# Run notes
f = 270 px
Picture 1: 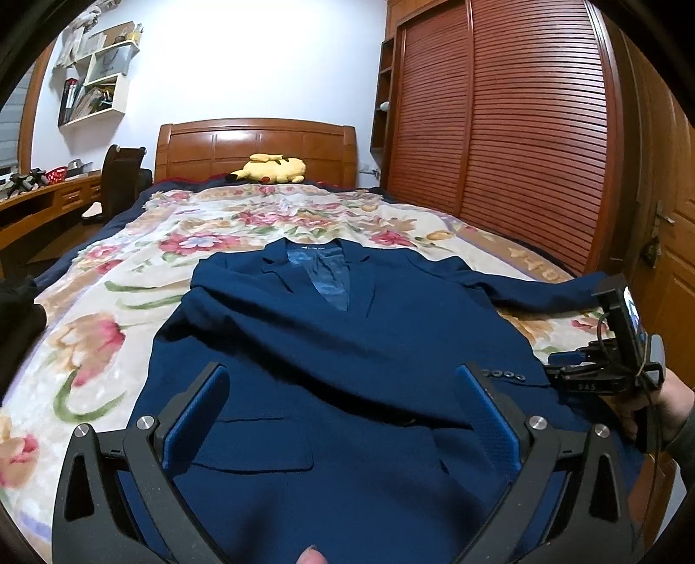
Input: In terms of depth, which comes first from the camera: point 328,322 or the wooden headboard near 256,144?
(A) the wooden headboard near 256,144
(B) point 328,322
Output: (B)
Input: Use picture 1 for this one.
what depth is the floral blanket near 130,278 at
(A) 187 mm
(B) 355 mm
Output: (B)
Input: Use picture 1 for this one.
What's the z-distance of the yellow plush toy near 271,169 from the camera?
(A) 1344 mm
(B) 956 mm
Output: (A)
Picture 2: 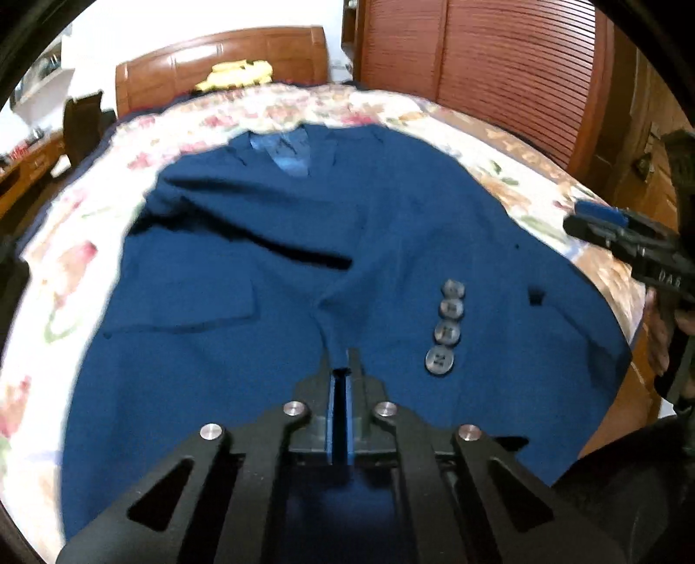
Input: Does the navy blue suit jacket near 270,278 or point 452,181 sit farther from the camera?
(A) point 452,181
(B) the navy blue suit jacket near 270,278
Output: (A)
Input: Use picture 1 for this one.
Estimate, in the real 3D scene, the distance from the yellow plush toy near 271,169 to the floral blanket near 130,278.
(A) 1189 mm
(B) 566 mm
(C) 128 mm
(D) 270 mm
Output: (A)
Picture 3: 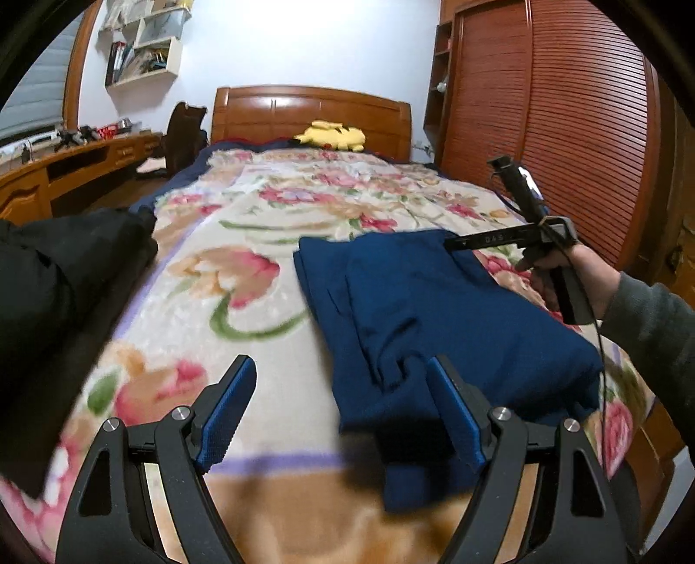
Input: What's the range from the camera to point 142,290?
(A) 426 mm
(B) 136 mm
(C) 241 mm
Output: (C)
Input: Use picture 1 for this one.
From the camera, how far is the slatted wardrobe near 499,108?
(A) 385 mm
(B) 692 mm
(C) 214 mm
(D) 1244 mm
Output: (B)
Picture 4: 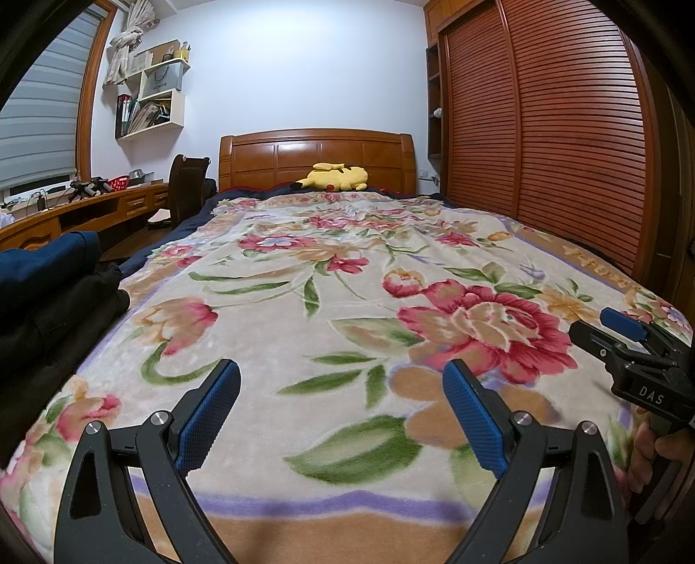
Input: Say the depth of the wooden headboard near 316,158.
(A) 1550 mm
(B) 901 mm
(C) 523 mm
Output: (A)
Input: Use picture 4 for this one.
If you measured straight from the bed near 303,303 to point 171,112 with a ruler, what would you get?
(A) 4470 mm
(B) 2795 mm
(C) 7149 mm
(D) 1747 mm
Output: (D)
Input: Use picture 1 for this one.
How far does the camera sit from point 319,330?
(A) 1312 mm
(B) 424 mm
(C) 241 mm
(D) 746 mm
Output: (C)
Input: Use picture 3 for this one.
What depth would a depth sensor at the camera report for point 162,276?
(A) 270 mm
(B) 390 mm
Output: (A)
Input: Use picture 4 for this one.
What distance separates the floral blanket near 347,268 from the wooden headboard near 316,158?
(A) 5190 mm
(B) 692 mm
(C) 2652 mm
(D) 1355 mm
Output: (D)
